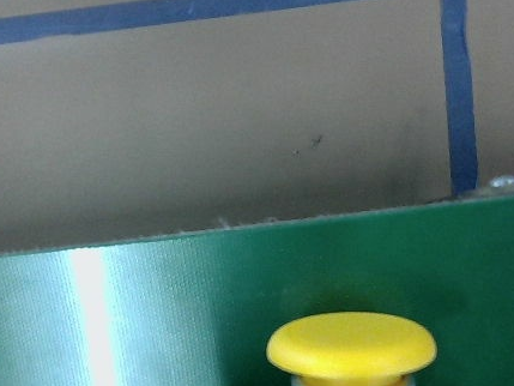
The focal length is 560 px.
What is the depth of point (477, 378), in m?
0.152
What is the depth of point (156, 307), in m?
0.156
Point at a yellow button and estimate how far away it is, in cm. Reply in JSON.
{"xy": [345, 354], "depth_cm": 12.5}
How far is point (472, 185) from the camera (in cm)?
21.7
